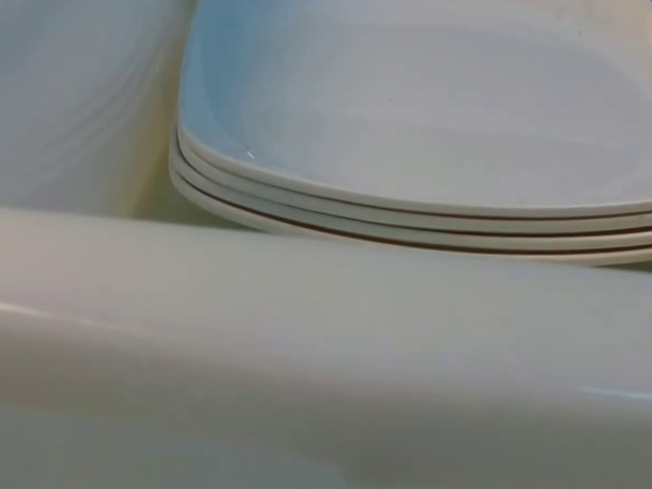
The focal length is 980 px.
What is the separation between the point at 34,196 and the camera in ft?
1.030

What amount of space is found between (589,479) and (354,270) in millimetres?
42

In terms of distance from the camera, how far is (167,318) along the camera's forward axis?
0.128 metres

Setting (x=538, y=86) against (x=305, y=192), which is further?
(x=538, y=86)

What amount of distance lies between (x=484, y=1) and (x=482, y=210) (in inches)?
8.58

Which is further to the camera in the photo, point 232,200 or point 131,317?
point 232,200

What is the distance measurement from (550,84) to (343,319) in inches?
14.54

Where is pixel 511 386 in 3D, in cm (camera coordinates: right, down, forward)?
(2.3, 1.8, 12.1)

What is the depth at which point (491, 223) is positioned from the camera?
0.350 metres

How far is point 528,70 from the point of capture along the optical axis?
0.482 meters

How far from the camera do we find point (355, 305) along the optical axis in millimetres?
131

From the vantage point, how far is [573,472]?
4.81 inches

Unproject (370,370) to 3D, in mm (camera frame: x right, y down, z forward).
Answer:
(6, 16, 123)

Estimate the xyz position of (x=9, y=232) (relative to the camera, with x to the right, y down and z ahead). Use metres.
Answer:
(-0.045, -0.002, 0.143)

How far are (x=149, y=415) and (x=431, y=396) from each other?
0.124 feet

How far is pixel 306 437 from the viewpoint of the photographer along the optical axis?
0.127 m

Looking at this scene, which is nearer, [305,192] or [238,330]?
[238,330]

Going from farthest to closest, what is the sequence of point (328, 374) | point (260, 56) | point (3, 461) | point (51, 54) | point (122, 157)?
point (260, 56) > point (122, 157) > point (51, 54) > point (3, 461) > point (328, 374)

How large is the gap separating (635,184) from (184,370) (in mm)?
316

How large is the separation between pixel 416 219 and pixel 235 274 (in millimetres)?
221

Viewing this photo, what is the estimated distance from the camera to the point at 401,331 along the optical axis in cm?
12.7

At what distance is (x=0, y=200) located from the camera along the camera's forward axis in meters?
0.292

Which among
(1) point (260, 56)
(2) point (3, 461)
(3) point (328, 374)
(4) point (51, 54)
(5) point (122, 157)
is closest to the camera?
(3) point (328, 374)
